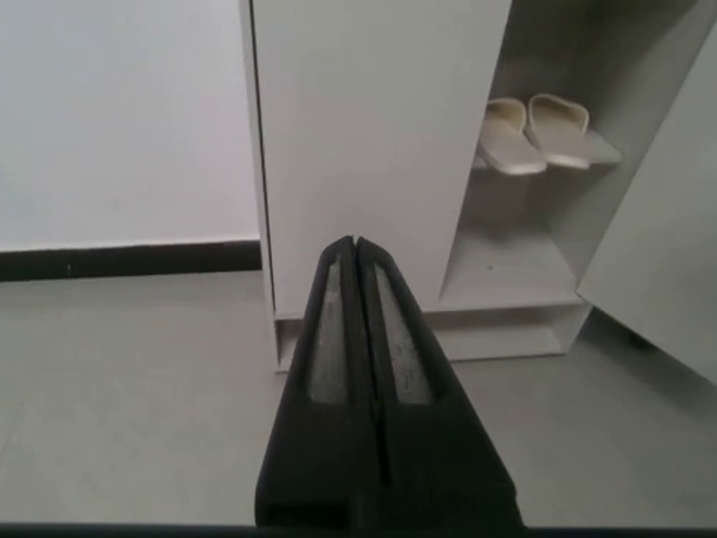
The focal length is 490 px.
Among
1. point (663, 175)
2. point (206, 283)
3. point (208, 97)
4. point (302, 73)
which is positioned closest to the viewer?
point (302, 73)

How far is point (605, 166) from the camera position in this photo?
29.15 inches

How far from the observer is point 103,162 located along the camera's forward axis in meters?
0.79

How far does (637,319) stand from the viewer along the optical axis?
28.71 inches

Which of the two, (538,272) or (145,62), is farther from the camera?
(538,272)

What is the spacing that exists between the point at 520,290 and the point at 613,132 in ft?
0.85

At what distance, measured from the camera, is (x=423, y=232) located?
65.1cm

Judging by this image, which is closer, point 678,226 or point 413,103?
point 413,103

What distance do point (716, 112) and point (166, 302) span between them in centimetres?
85.0

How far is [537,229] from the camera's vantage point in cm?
91.1

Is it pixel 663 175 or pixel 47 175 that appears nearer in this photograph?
pixel 663 175

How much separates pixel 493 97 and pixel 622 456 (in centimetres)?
58.8

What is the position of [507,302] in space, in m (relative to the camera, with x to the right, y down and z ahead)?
(0.227, 0.052, 0.784)

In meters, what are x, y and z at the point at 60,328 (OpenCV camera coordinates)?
(-0.538, 0.106, 0.842)

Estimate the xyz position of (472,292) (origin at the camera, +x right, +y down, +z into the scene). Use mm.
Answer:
(177, 37, 794)

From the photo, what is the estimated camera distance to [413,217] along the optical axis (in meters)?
0.63

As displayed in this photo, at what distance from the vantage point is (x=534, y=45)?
31.03 inches

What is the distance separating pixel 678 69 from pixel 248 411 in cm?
72.1

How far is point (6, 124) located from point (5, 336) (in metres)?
0.37

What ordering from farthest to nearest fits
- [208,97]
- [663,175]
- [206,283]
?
1. [206,283]
2. [208,97]
3. [663,175]

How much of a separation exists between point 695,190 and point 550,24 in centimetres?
33.6

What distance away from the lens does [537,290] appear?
807 mm

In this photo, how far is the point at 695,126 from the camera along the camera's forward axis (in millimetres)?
590
